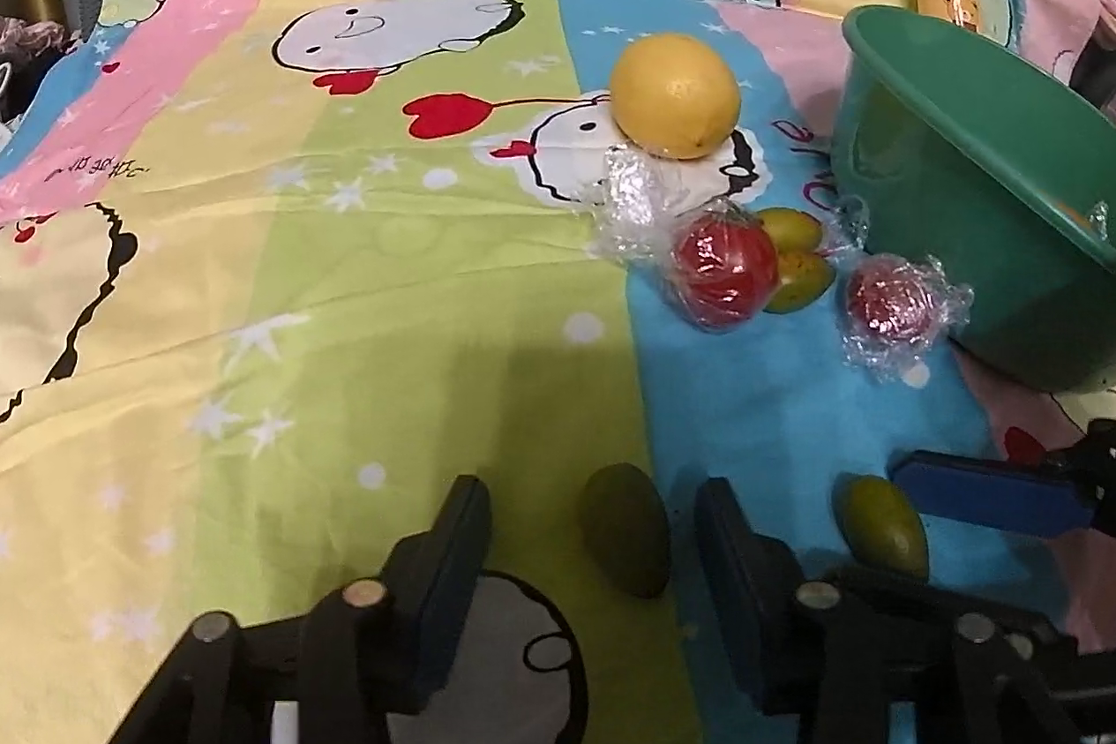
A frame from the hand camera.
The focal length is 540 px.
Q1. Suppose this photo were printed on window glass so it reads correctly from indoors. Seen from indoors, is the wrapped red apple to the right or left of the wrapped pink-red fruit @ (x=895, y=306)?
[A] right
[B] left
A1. B

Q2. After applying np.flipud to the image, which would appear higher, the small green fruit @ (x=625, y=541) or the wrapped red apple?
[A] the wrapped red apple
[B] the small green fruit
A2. B

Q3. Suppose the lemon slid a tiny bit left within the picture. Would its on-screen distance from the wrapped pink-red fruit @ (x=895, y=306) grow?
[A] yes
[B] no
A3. A

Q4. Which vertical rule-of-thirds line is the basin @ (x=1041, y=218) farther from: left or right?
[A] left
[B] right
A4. A

